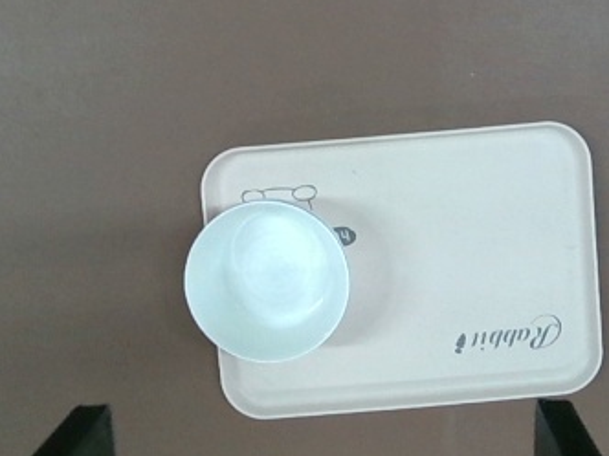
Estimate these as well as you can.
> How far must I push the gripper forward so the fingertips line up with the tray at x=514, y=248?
15.8 in or so.
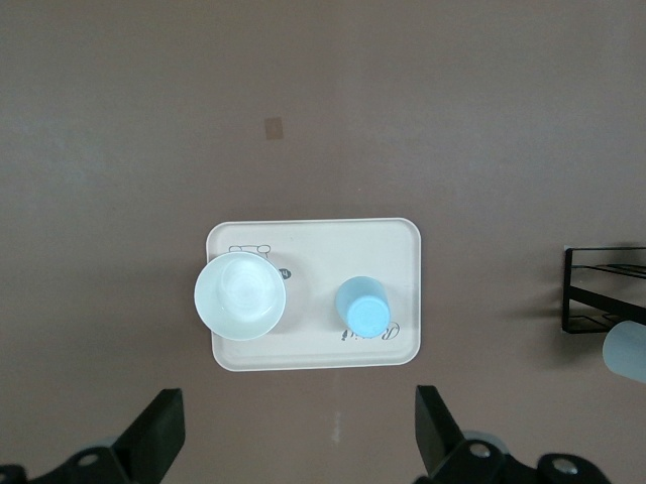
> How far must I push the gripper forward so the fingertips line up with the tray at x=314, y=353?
16.2 in or so.
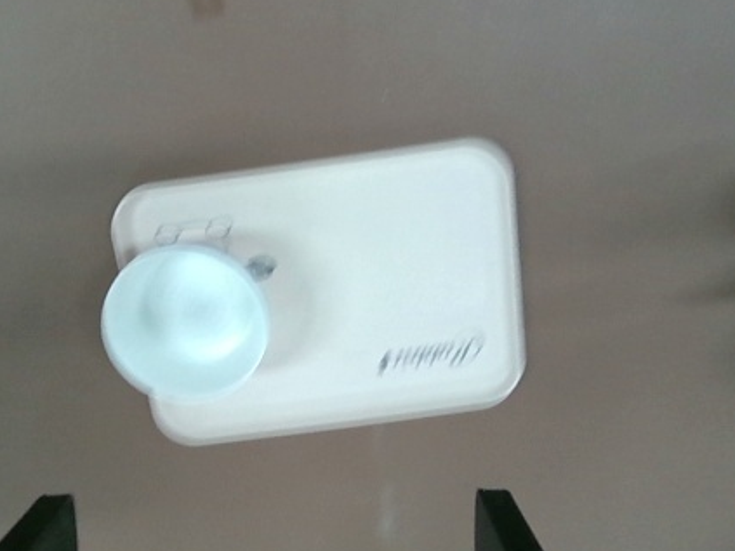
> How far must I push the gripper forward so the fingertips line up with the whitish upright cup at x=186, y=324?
14.4 in or so.
